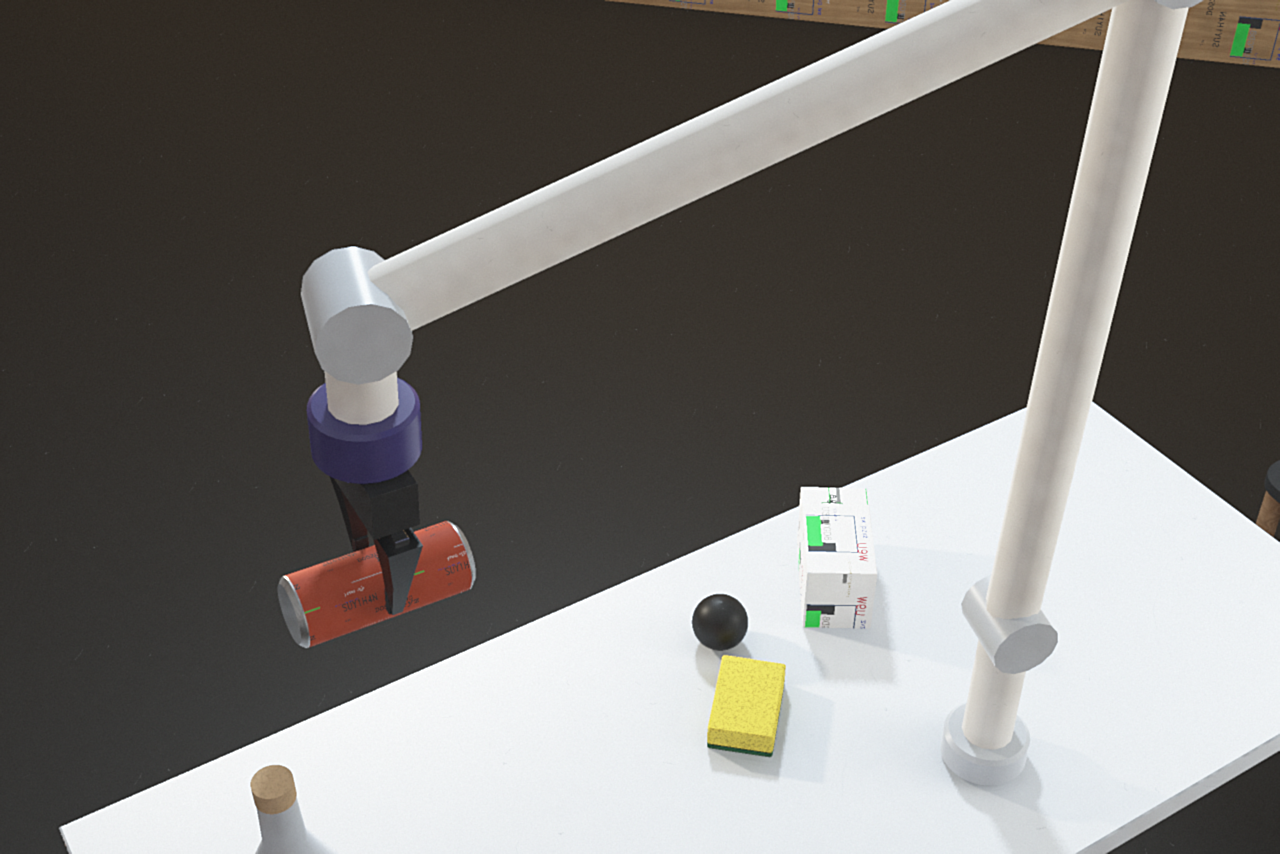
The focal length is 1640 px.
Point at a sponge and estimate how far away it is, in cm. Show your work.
Position in the image: (746, 706)
Edge pixels: (713, 700), (779, 711)
Size in pixels = √((779 - 713)² + (711 - 700)²) = 67 px
Physical size ≈ 6.3 cm
Distance = focal length · physical size / size in pixels = 1640 · 6.3 / 67 = 154.2 cm
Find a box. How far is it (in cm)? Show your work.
Position in the image: (836, 558)
Edge pixels: (837, 488), (837, 627)
Size in pixels = 627 - 488 = 139 px
Physical size ≈ 14.6 cm
Distance = focal length · physical size / size in pixels = 1640 · 14.6 / 139 = 172.3 cm
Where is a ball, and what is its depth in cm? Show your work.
Position in the image: (720, 622)
Edge pixels: (720, 593), (720, 650)
Size in pixels = 650 - 593 = 57 px
Physical size ≈ 5.6 cm
Distance = focal length · physical size / size in pixels = 1640 · 5.6 / 57 = 161.1 cm
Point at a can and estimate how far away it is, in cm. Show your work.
Position in the image: (361, 586)
Edge pixels: (284, 615), (470, 551)
Size in pixels = √((470 - 284)² + (615 - 551)²) = 197 px
Physical size ≈ 13.8 cm
Distance = focal length · physical size / size in pixels = 1640 · 13.8 / 197 = 114.9 cm
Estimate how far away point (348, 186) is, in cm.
374.7
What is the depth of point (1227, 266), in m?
3.485
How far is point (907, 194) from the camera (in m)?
3.713
